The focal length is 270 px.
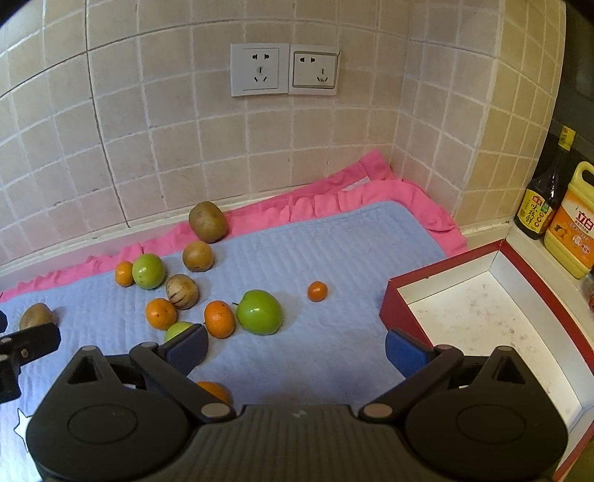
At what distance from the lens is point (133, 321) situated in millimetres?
312

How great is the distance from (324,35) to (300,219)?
0.320 metres

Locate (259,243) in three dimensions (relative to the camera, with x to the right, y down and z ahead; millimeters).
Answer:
(-60, -28, 429)

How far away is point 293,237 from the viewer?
441 mm

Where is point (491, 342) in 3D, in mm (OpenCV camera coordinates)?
(256, 108, 288)

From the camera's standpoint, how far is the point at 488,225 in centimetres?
47.7

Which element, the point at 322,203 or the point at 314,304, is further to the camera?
the point at 322,203

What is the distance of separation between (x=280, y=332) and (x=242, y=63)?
0.375 meters

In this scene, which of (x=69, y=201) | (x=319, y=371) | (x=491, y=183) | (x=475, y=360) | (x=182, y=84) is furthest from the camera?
(x=491, y=183)

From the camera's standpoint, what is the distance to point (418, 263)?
0.399 meters

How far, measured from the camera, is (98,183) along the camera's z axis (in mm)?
351

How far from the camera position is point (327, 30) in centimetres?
32.0

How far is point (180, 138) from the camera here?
36.8 centimetres

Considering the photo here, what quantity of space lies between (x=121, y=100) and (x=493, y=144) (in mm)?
568

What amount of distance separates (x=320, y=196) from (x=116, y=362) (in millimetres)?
452

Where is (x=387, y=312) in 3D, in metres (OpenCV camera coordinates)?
(0.106, 0.061, 0.313)

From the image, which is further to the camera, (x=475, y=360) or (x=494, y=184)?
(x=494, y=184)

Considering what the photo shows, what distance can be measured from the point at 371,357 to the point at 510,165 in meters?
0.432

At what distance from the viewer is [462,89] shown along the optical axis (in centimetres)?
30.8

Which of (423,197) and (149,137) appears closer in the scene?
(149,137)

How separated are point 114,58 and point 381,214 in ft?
1.668

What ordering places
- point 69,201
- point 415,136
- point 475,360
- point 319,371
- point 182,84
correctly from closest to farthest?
point 475,360, point 319,371, point 182,84, point 69,201, point 415,136

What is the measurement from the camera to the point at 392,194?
477 millimetres
